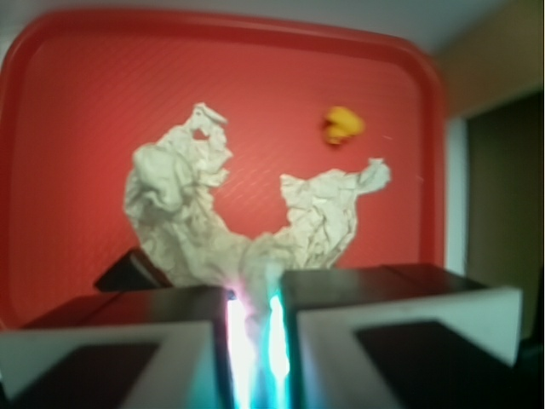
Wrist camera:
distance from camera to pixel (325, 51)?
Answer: 26.7 centimetres.
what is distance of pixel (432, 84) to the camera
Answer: 26.1 centimetres.
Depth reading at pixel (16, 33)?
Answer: 23.2 centimetres.
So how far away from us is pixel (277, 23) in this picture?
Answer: 25.5 centimetres.
